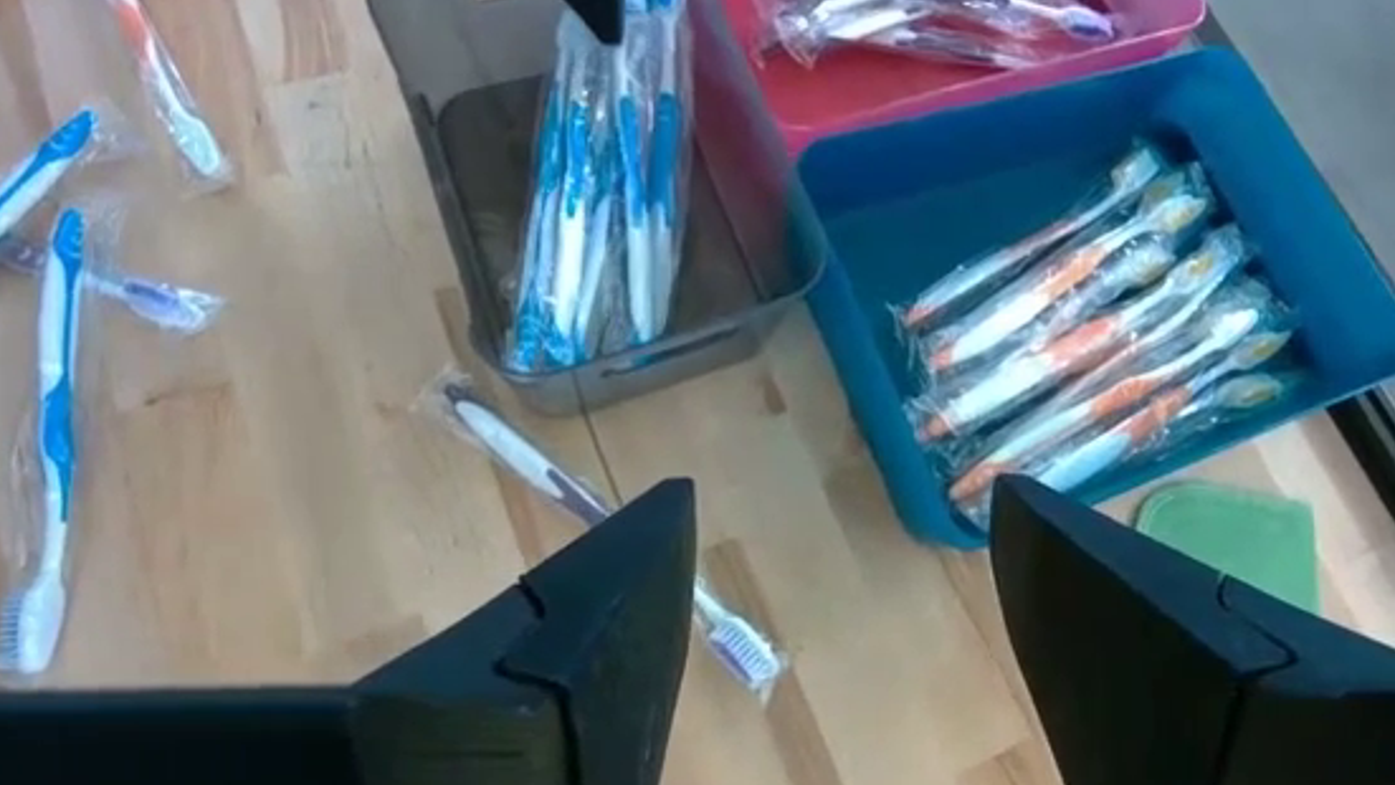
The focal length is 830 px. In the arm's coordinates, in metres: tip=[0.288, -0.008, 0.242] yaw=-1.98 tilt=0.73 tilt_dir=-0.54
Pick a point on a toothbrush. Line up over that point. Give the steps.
Toothbrush: at (36, 603)
Spot straight below the gripper: (744, 633)
Gap right in the picture ~ -0.264 m
Gap up in the picture ~ 0.008 m
Picture right, in the arm's axes = (cos(yaw), sin(yaw)) = (cos(-1.98), sin(-1.98)) = (-0.398, -0.917)
Picture up, in the arm's axes = (-sin(yaw), cos(yaw)) = (0.917, -0.398)
Move = gap right * picture right + gap up * picture up = -0.264 * (-0.398, -0.917) + 0.008 * (0.917, -0.398) = (0.112, 0.239) m
New position = tip + move = (0.288, -0.008) + (0.112, 0.239) = (0.400, 0.231) m
Length of the move = sqrt(0.112**2 + 0.239**2) = 0.264 m
Lined up before moving (within 0.02 m)? 0.264 >= 0.02, so no
